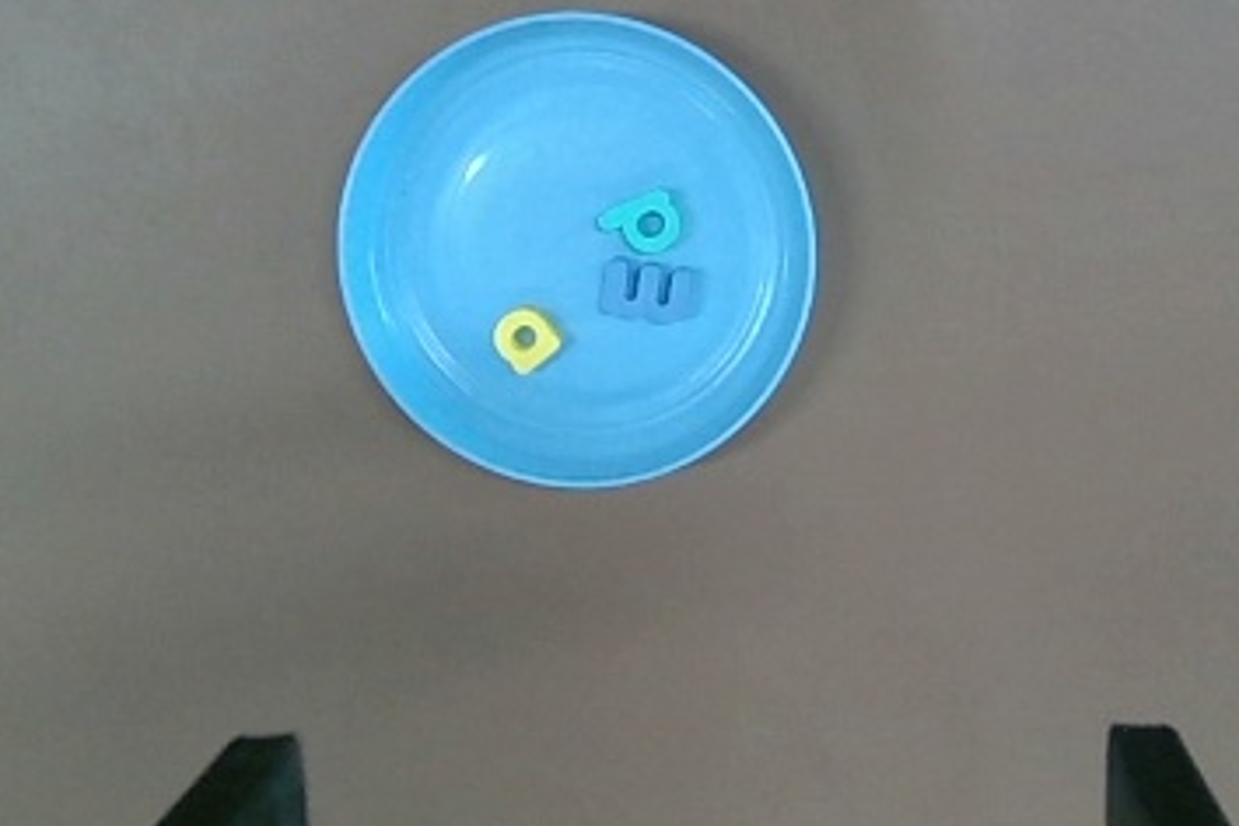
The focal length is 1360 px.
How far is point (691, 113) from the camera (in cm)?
56.8
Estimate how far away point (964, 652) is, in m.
0.603
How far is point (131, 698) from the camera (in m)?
0.610
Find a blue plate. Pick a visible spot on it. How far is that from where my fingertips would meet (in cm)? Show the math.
Where the fingertips would meet: pixel (713, 755), depth: about 16.4 cm
Blue plate: pixel (551, 124), depth: about 57.0 cm
Forward = object depth - fingertip depth = 57.0 - 16.4 = 40.6 cm
Right of the fingertips: about -9.3 cm
Down from the fingertips: about -11.2 cm
Total distance = sqrt(forward^2 + right^2 + down^2) = sqrt(40.6^2 + (-9.3)^2 + (-11.2)^2) = 43.1 cm
